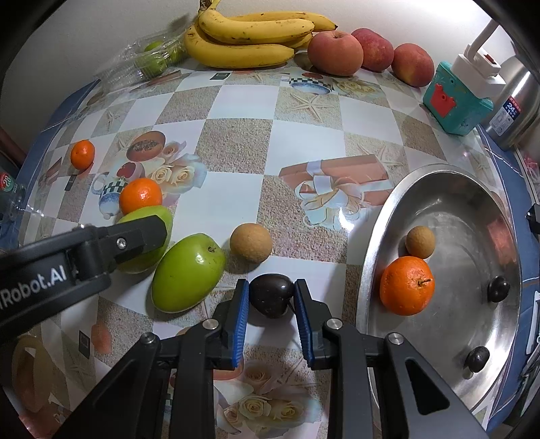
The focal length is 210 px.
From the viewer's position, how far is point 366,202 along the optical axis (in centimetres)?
14.8

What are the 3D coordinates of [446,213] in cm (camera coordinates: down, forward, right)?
(-1.7, 14.1, 16.5)

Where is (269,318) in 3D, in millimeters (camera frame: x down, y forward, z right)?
(57, 127, 0)

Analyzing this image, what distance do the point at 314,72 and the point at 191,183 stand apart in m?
0.210

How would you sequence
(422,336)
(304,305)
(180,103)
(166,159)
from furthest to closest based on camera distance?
(180,103)
(166,159)
(422,336)
(304,305)

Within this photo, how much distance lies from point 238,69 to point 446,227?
0.299 metres

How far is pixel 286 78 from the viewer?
0.197 meters

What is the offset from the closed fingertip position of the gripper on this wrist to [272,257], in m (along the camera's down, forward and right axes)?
(-0.020, 0.010, 0.001)

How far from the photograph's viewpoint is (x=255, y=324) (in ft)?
0.415

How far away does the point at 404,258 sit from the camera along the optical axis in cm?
11.2

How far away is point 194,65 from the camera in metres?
0.228

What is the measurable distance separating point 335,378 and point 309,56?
30.7 cm

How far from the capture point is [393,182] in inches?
6.02

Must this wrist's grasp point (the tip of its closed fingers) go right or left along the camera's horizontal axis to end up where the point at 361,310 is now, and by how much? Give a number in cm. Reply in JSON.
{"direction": "right", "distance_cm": 4.8}

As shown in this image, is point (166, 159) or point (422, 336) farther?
point (166, 159)

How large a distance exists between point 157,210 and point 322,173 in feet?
0.406

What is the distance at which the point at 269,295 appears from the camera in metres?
0.114

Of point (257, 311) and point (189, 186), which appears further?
point (189, 186)

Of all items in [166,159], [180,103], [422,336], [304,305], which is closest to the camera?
[304,305]

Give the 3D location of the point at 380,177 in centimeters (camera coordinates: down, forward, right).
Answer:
(-4.7, 15.4, 9.5)

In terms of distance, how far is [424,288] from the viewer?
0.096m

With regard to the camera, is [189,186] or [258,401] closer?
[258,401]

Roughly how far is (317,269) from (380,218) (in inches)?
2.09

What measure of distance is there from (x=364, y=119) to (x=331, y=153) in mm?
68

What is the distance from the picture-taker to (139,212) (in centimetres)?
11.0

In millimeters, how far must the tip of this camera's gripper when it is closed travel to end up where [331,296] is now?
41

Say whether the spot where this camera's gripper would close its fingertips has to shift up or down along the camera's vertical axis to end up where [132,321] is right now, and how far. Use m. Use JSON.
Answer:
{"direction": "down", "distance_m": 0.034}
